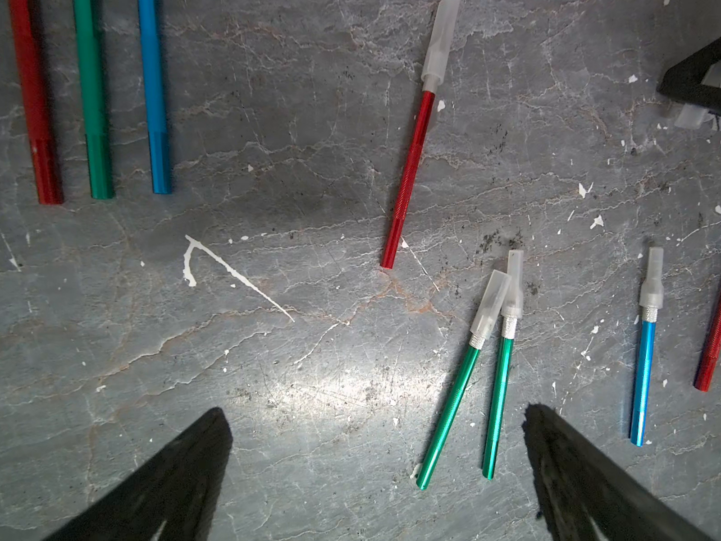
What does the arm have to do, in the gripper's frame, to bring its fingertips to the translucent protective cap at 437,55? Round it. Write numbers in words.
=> three centimetres right, eleven centimetres up, thirteen centimetres forward
